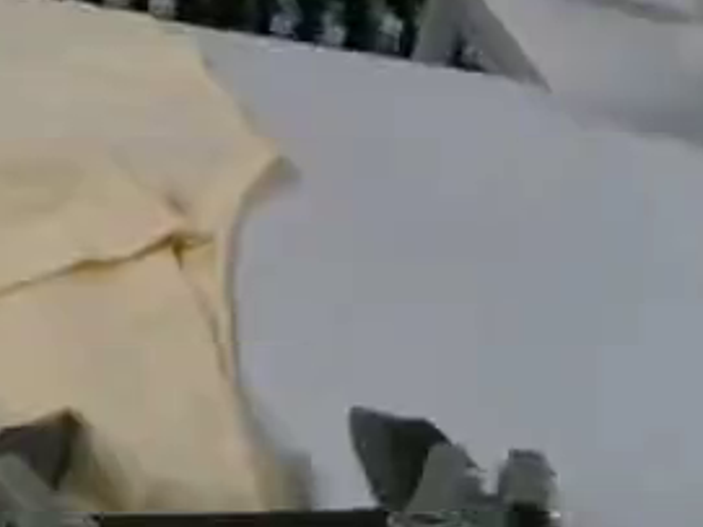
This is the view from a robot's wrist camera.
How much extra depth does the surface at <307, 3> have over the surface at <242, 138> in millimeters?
about 993 millimetres
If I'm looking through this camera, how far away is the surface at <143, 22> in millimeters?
about 497 millimetres
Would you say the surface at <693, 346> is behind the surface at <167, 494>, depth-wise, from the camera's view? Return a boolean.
true
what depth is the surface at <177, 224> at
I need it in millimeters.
about 320 millimetres
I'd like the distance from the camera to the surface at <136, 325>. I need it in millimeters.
about 268 millimetres
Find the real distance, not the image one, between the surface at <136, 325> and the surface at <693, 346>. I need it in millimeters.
about 208 millimetres
